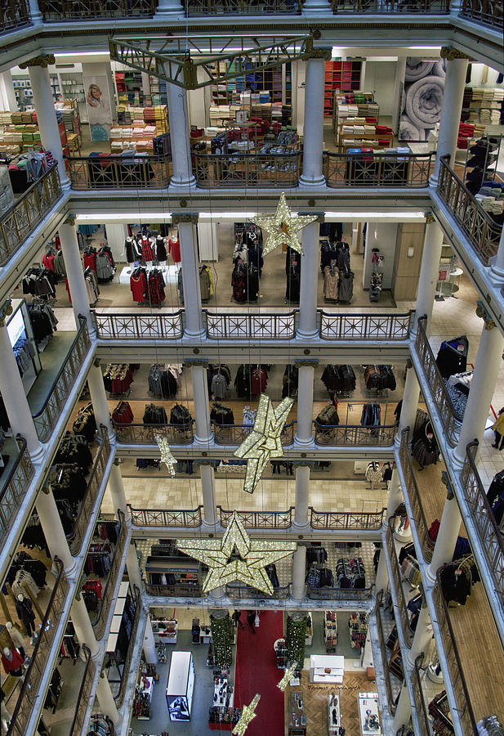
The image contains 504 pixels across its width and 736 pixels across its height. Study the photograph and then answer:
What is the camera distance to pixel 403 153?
42.8ft

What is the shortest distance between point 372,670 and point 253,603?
13.6 ft

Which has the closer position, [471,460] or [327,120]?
[471,460]

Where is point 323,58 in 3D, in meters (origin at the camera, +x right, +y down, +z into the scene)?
(1.23, -5.34, 11.84)

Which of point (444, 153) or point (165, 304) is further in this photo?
point (165, 304)

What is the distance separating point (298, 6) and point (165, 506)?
1236 cm

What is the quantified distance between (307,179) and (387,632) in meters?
11.3

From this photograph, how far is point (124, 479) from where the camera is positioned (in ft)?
63.5

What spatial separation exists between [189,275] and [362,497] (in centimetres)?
841

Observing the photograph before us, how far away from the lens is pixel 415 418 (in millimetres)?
15562

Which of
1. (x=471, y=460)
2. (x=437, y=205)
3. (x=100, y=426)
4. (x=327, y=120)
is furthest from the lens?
(x=327, y=120)

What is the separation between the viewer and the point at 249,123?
17844mm

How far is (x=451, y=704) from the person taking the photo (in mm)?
10016

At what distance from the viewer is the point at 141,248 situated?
18.5m

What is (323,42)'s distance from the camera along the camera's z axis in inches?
460

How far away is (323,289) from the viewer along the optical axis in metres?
18.1

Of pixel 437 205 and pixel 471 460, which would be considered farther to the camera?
pixel 437 205

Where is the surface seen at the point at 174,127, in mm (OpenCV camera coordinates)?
(-1423, -4412, 12562)

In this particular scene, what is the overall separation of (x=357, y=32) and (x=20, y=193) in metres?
6.86

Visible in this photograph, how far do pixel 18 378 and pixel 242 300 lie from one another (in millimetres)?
7884

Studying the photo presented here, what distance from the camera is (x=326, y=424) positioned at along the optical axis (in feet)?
53.1

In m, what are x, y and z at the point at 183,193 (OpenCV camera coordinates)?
(-1.32, -3.35, 13.16)

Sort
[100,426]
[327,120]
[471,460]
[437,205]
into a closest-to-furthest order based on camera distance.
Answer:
[471,460]
[437,205]
[100,426]
[327,120]
